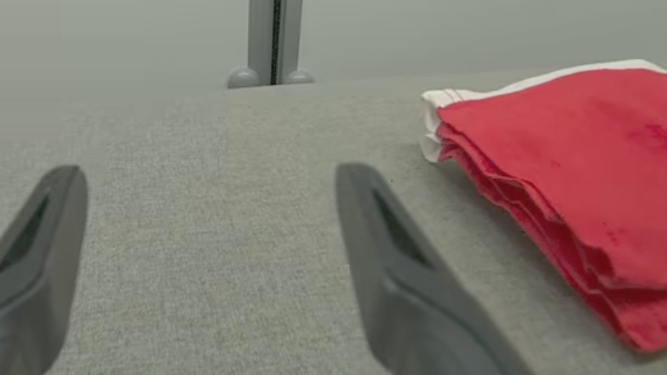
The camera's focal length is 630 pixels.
depth to point (10, 1) (cm) ... 63.7
nearer of point (252, 290) and point (66, 37) ... point (252, 290)
point (595, 298) distance from viewpoint (cm) ... 25.6
